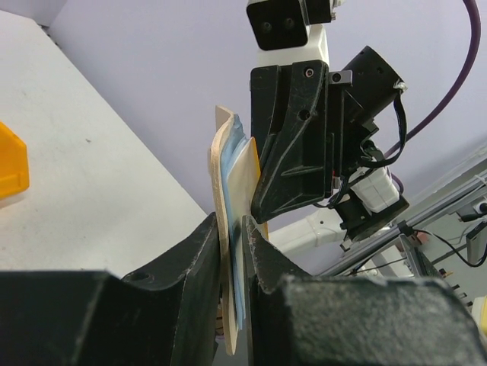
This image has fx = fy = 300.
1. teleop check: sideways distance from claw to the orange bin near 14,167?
left 0.318m
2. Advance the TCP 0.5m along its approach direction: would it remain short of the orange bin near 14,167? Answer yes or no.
no
